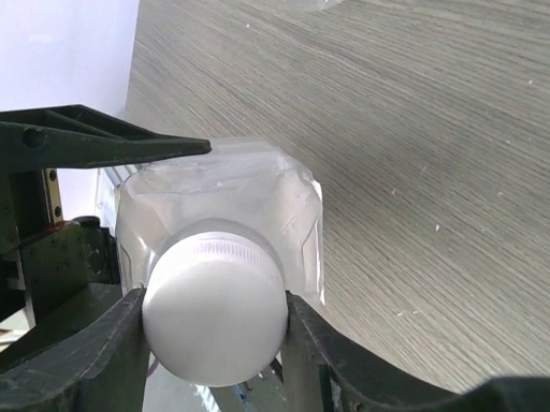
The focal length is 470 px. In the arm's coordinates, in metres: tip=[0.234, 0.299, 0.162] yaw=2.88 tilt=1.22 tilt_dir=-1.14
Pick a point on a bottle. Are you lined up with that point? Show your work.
Bottle: at (220, 209)
Where the gripper would land, going straight down: (485, 274)
Gap right in the picture ≈ -0.012 m
Gap up in the picture ≈ 0.030 m
Picture right, in the arm's axes = (cos(yaw), sin(yaw)) = (cos(2.88), sin(2.88)) = (-0.966, 0.259)
Picture up, in the arm's axes = (-sin(yaw), cos(yaw)) = (-0.259, -0.966)
Move = gap right × picture right + gap up × picture up = -0.012 × (-0.966, 0.259) + 0.030 × (-0.259, -0.966) = (0.004, -0.032) m
Goal = tip + move = (0.234, 0.299) + (0.004, -0.032) = (0.238, 0.267) m
Length of the move = √(0.004² + (-0.032)²) = 0.032 m
Lined up (within 0.02 m)? 0.032 ≥ 0.02, so no
